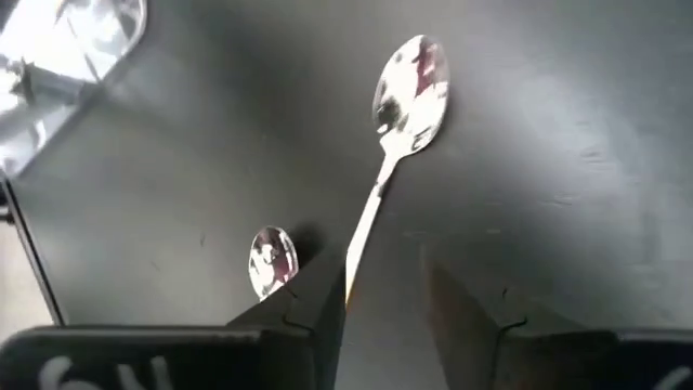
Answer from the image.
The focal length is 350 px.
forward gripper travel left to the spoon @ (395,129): 78 mm
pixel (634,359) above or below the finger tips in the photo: below
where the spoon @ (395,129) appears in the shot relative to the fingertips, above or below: above
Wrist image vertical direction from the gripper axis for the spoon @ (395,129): up
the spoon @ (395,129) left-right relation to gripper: right
